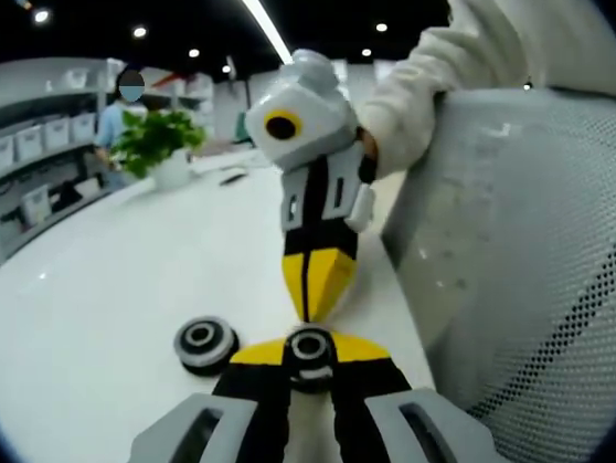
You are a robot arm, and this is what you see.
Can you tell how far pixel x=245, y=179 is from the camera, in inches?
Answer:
roughly 25.8 inches
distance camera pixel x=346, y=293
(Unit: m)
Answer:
roughly 0.187 meters
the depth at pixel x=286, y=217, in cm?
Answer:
roughly 19.0 centimeters
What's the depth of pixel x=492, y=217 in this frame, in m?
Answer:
roughly 0.137 meters
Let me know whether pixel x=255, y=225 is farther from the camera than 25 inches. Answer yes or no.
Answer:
no
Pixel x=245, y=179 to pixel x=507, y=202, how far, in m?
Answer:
roughly 0.636 meters
